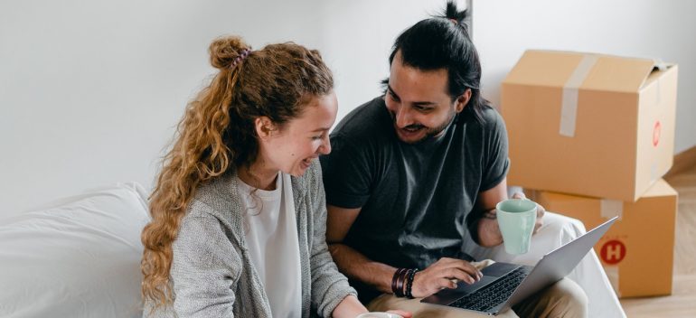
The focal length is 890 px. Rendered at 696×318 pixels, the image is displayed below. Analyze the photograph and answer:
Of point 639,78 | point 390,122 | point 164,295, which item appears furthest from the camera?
point 639,78

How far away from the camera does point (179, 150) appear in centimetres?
158

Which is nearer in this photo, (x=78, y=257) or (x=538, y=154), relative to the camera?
(x=78, y=257)

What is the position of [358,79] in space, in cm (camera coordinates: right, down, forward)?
(3, -24, 262)

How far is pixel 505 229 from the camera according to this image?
1756 millimetres

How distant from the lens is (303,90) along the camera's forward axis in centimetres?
153

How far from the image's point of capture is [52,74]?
179 cm

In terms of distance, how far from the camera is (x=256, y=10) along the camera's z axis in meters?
2.23

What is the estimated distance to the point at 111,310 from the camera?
1.59m

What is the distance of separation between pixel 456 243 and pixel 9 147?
0.98m

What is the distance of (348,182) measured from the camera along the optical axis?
182 cm

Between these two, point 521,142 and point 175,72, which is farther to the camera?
point 521,142

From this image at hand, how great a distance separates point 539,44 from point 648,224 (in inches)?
31.1

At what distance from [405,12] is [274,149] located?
1.23 meters

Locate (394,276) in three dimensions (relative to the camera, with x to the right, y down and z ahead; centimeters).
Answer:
(10, 25, 186)

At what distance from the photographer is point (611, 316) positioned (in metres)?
2.05

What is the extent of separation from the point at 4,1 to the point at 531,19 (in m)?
1.93

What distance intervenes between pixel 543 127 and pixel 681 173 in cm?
127

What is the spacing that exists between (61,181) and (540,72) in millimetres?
1510

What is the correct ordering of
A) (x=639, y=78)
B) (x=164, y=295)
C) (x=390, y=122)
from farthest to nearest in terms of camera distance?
(x=639, y=78) → (x=390, y=122) → (x=164, y=295)

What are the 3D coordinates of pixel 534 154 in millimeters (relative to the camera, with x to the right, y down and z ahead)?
(577, -13, 2750)

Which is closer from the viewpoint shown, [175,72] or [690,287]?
[175,72]

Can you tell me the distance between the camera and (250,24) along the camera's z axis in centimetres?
222
